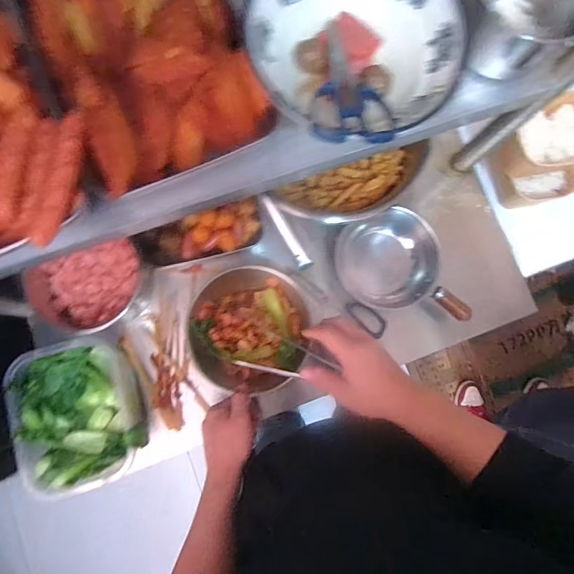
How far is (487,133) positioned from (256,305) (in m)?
0.444

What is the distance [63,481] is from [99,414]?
89mm

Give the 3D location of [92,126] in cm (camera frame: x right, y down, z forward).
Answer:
(-17.2, -14.2, 34.4)

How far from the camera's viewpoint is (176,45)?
35.6 centimetres

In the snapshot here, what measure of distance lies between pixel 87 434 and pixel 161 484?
45.06 inches

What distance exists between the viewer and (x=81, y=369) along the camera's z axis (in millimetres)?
554

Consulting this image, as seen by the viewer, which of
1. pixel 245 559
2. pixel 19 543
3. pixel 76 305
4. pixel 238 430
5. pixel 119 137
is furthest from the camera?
pixel 19 543

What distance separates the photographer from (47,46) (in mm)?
363

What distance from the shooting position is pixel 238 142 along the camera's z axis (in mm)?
399

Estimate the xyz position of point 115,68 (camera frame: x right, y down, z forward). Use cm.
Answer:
(-15.7, -20.1, 35.7)

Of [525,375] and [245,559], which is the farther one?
[525,375]

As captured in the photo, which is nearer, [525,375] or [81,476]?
[81,476]

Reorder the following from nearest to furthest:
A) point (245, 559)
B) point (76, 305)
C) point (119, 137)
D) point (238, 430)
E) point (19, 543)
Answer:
point (119, 137) < point (245, 559) < point (238, 430) < point (76, 305) < point (19, 543)

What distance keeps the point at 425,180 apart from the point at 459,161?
5.53 inches

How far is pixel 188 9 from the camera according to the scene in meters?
0.371

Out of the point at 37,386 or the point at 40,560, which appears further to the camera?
the point at 40,560

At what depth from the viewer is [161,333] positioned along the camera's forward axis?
61.8cm

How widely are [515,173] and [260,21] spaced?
1.758 ft

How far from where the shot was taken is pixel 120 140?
13.66 inches

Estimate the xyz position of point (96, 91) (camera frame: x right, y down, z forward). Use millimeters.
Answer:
(-175, -179, 356)

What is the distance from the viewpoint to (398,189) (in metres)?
0.621

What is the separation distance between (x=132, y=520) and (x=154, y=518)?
0.080 m

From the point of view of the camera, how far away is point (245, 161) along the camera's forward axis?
1.360ft
